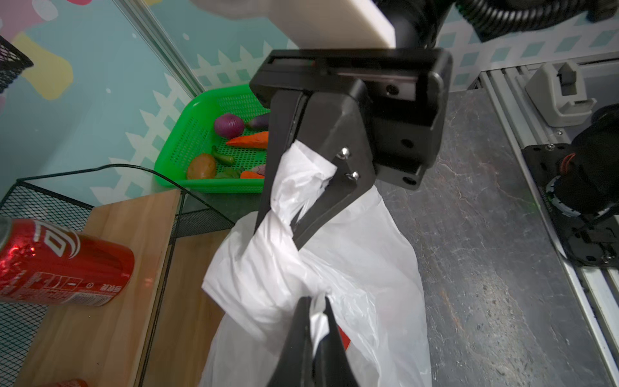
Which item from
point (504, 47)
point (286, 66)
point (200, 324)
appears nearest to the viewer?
point (286, 66)

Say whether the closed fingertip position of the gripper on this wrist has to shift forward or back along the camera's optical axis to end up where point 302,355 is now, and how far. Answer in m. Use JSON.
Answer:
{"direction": "back", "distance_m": 0.031}

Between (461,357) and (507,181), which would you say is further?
(507,181)

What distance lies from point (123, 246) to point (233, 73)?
1.519ft

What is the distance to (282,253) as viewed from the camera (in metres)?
0.10

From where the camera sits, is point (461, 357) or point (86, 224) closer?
point (461, 357)

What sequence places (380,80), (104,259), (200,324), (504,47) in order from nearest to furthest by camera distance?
(380,80) < (104,259) < (200,324) < (504,47)

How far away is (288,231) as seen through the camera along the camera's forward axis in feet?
0.33

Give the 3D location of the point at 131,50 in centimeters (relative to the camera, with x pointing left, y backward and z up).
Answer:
(38.6, -45.7, 27.0)

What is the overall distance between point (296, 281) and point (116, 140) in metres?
0.52

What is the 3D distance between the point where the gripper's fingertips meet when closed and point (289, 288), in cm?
1.3

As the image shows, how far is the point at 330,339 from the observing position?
0.226 feet

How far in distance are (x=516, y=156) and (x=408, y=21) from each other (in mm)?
441

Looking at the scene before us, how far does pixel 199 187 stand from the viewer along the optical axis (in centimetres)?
43.9

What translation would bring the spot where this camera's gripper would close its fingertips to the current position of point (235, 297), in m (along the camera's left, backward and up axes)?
(0.034, -0.002, 0.005)

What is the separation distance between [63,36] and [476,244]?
747 millimetres

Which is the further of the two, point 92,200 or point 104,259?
point 92,200

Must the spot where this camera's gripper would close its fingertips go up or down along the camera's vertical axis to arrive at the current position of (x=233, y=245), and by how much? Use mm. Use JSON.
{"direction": "up", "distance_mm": 23}

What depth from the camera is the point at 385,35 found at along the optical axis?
9.1 centimetres

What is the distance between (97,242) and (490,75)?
0.77m

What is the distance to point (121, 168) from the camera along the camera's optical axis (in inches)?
17.00

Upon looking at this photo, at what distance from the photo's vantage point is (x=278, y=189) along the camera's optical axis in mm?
97

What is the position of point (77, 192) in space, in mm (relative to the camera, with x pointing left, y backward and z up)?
(401, -365, -8)

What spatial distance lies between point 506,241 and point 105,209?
0.62 metres

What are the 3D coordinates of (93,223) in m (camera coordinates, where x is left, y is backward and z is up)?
(0.327, -0.320, -0.052)

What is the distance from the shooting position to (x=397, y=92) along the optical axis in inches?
3.72

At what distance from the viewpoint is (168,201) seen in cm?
31.0
